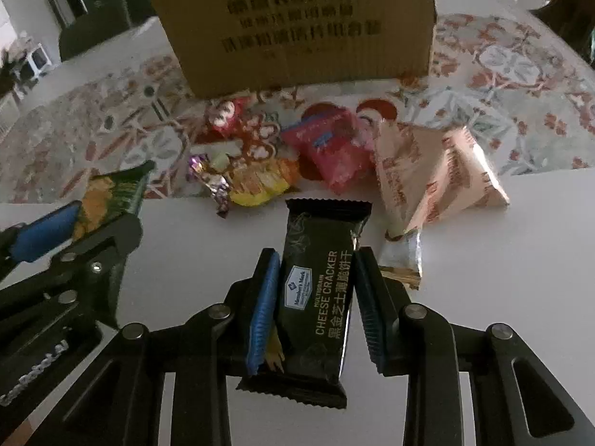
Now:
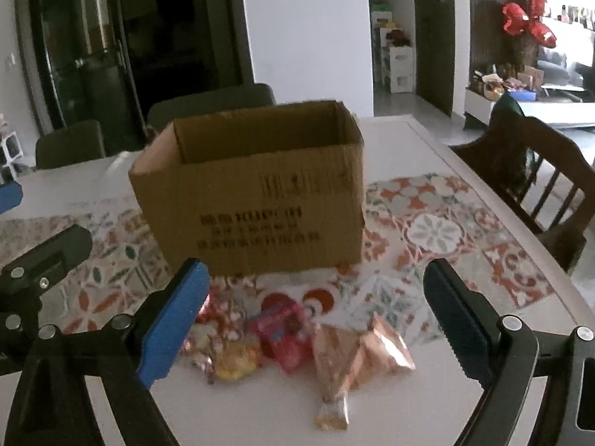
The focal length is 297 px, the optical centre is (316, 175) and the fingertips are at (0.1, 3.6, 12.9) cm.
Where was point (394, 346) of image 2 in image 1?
[485, 161]
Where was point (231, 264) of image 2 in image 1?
[265, 71]
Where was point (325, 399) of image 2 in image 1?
[390, 235]
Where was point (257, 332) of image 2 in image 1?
[294, 142]
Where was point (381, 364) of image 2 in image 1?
[473, 182]
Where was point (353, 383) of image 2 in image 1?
[432, 210]
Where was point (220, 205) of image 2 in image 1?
out of view
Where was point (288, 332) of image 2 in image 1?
[338, 138]
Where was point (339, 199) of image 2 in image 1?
out of view
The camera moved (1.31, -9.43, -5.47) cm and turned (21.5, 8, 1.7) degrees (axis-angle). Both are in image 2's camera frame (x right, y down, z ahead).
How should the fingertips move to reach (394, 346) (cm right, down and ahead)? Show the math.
In image 1: (485, 161)
Lens distortion: too large to triangulate
Depth ≈ 21.0 cm
Right of the camera ≈ 6.4 cm
Down from the camera ≈ 14.1 cm
From the fingertips = (right, down, depth) − fingertips = (6.4, 14.1, 21.0) − (0.1, 3.6, 12.9) = (6.3, 10.5, 8.1) cm
Would the fingertips close on that exact spot? no
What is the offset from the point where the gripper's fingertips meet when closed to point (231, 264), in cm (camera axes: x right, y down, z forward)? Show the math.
In image 1: (265, 71)
Lens distortion: too large to triangulate
Depth ≈ 31.4 cm
Right of the camera ≈ -9.6 cm
Down from the camera ≈ 9.9 cm
From the fingertips = (right, down, depth) − fingertips = (-9.6, 9.9, 31.4) − (0.1, 3.6, 12.9) = (-9.7, 6.3, 18.5) cm
Would the fingertips close on that exact spot? no
